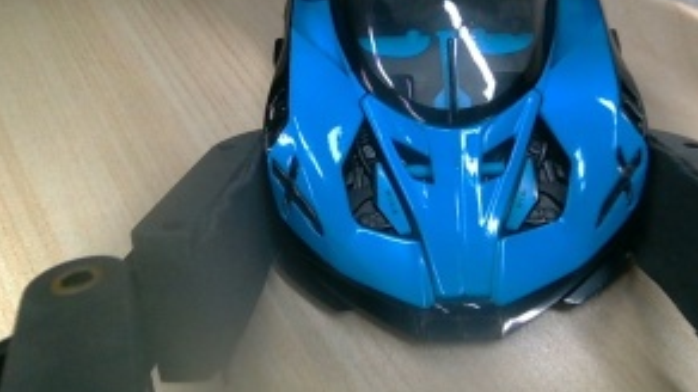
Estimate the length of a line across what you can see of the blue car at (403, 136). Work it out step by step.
Actual size ≈ 6.0 cm
Edge pixels: (267, 122), (647, 163)
Size in the image = √((647 − 267)² + (163 − 122)²) = 382 px
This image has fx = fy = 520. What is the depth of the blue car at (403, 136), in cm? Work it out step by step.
Distance = focal length × actual size / size in the image = 520 × 6.0 / 382 = 8.2 cm
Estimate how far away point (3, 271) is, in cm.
10.2
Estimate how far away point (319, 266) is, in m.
0.078
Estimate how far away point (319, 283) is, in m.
0.082
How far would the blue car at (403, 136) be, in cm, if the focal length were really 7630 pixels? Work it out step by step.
Distance = focal length × actual size / size in the image = 7630 × 6.0 / 382 = 119.8 cm
